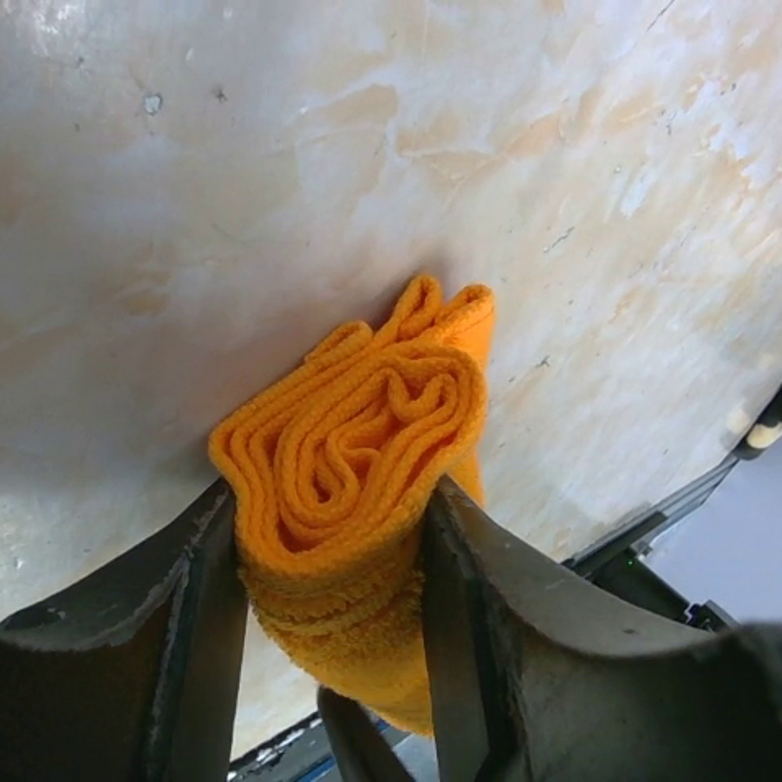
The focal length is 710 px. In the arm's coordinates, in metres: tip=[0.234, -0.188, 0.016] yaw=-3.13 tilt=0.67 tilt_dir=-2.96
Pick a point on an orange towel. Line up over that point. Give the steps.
Orange towel: pixel (331, 455)
Going straight down, the gripper lands at: (295, 446)
Error right in the image ≈ -0.006 m, after correcting for the viewing angle (in raw pixels, the point is right of the landing spot)
Error up in the image ≈ 0.020 m
Image right, in the arm's axes = (cos(yaw), sin(yaw)) = (cos(-3.13), sin(-3.13)) = (-1.000, -0.012)
Image up, in the arm's axes = (-sin(yaw), cos(yaw)) = (0.012, -1.000)
Move = error right · image right + error up · image up = -0.006 · (-1.000, -0.012) + 0.020 · (0.012, -1.000) = (0.006, -0.020) m
Target = tip + move = (0.234, -0.188) + (0.006, -0.020) = (0.240, -0.208) m
Length of the move = √(0.006² + (-0.020)²) = 0.021 m
Already lined up (within 0.02 m)? 0.021 ≥ 0.02, so no
